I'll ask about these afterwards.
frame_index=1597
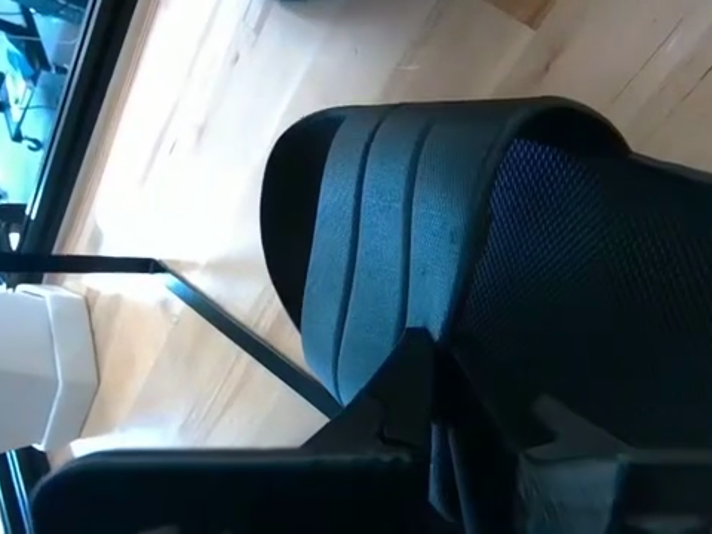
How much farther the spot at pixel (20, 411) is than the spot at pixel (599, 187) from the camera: 20.6cm.
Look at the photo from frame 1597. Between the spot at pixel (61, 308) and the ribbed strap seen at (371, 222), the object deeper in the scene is the spot at pixel (61, 308).
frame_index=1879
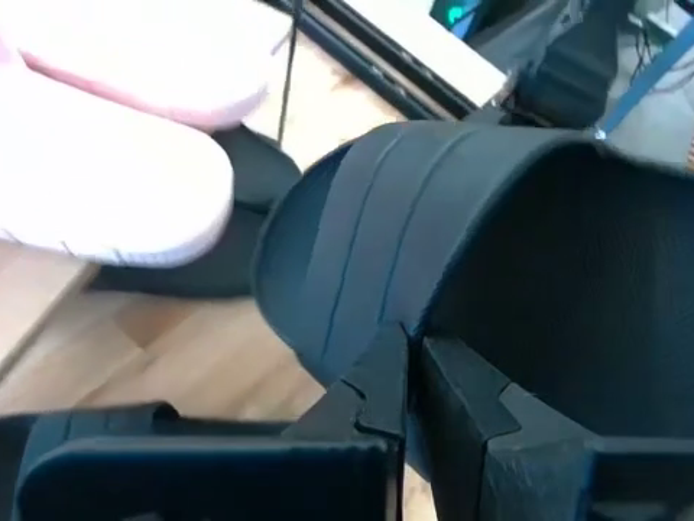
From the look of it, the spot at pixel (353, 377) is 7.6cm from the camera.
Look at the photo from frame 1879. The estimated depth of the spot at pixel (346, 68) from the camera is 58.2cm.
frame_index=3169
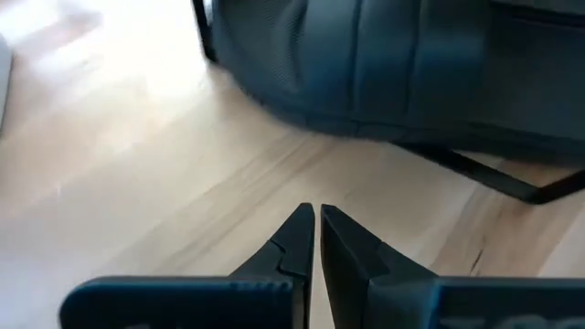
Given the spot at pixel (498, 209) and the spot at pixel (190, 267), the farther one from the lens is the spot at pixel (498, 209).
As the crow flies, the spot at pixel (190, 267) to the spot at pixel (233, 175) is 4.8cm.
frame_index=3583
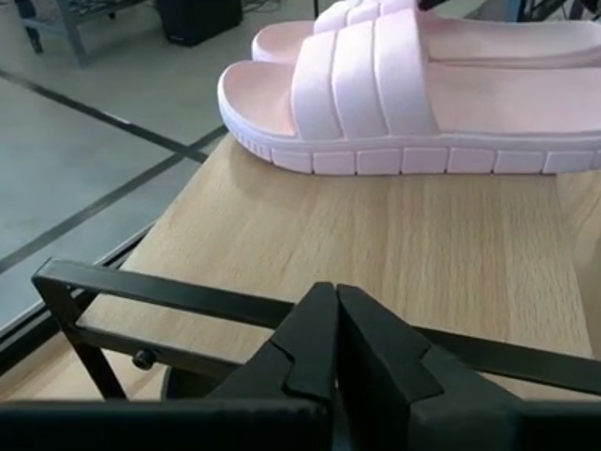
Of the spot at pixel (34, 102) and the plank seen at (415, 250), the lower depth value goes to the plank seen at (415, 250).
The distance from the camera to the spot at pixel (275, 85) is 29.8cm.
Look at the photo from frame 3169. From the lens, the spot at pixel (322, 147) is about 16.5cm away.
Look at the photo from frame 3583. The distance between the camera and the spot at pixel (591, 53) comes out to 29.6cm.
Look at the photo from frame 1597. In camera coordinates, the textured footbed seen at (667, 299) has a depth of 11.5cm.
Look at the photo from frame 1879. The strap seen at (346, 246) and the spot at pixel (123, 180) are 16.8cm apart.
